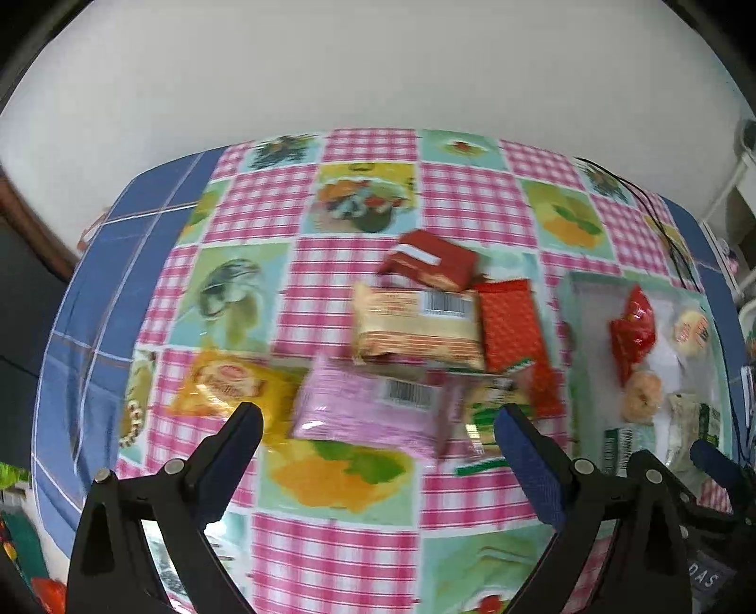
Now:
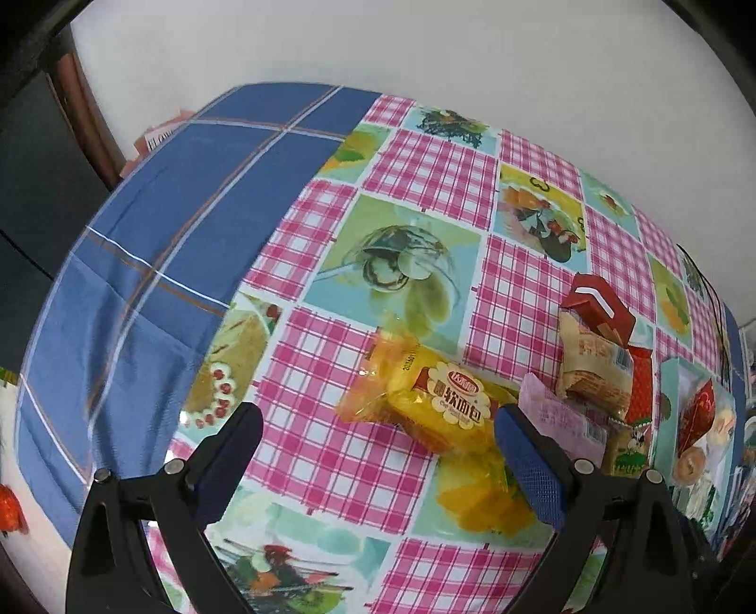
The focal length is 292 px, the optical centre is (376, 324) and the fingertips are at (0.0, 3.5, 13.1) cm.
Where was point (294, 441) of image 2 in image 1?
[171, 441]
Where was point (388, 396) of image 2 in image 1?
[185, 395]
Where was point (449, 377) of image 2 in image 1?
[219, 370]
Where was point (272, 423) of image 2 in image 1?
[159, 432]
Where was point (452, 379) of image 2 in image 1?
[222, 371]
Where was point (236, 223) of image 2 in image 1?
[132, 299]
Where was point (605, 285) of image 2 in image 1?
[428, 234]
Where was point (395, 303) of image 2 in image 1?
[220, 325]
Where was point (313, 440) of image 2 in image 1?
[181, 438]
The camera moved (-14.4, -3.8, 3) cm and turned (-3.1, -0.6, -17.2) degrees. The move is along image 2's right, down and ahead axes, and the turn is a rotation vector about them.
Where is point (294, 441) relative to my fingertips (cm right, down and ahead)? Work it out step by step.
Match in image 1: (171, 441)
Lens distortion: too large to triangulate
Depth ≈ 16.8 cm
Right of the camera ≈ -5.2 cm
Down from the camera ≈ 7.4 cm
From the fingertips = (right, down, depth) - fingertips = (-5.2, 7.4, 16.8) - (0.0, 3.5, 13.1) = (-5.2, 3.9, 3.7) cm
Would closing now pinch that exact spot? no
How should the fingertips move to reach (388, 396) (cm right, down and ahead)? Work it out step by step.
Match in image 1: (185, 395)
Lens distortion: too large to triangulate
Depth ≈ 13.9 cm
Right of the camera = (x - centre x) × depth / focal length = (388 - 376) × 13.9 / 292 = 0.6 cm
Down from the camera = (y - centre y) × depth / focal length = (396 - 324) × 13.9 / 292 = 3.4 cm
From the fingertips = (right, down, depth) - fingertips = (0.6, 3.4, 13.9) - (0.0, 3.5, 13.1) = (0.6, -0.1, 0.8) cm
Would closing now pinch that exact spot? maybe
